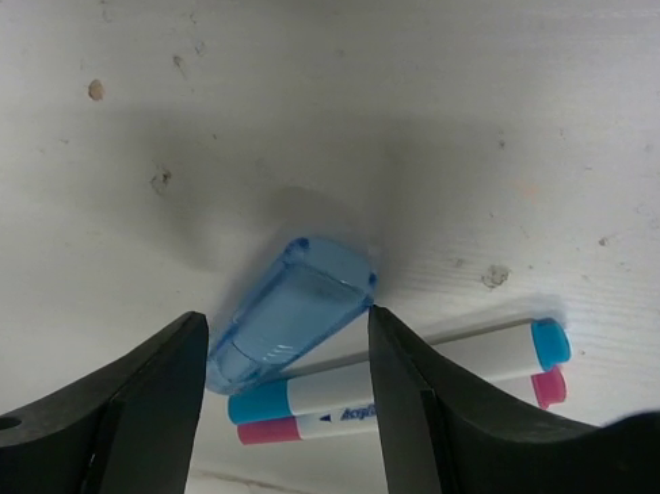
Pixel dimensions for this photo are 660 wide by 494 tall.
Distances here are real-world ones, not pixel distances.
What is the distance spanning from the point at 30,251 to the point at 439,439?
0.503 ft

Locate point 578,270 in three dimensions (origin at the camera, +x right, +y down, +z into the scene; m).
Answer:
(0.060, 0.006, 0.132)

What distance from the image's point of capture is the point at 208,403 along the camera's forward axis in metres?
0.21

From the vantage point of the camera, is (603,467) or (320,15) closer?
(603,467)

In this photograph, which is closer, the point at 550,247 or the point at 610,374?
the point at 550,247

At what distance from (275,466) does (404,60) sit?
19.8cm

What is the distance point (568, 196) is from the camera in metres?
0.12

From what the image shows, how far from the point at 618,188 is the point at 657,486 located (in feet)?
0.32

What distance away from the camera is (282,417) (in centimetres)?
19.4

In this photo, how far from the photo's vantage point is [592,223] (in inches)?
4.81

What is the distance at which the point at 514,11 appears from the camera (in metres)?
0.10

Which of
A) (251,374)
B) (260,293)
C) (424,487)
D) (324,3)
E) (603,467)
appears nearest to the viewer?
(603,467)

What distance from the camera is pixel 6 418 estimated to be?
0.07m

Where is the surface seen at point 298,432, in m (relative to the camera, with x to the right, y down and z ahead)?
(-0.012, 0.068, 0.196)

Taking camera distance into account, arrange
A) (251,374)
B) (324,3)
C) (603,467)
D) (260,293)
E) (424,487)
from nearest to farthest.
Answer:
(603,467) → (424,487) → (324,3) → (260,293) → (251,374)

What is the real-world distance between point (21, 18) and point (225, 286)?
0.09 metres

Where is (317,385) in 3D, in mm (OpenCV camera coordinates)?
(-4, 47, 182)

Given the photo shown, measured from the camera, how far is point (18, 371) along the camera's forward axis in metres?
0.23

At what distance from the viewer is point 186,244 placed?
0.504ft

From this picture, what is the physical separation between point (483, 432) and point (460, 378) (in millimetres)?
30

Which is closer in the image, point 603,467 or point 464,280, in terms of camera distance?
point 603,467

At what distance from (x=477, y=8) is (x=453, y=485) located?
79mm

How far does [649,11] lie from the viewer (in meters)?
0.09
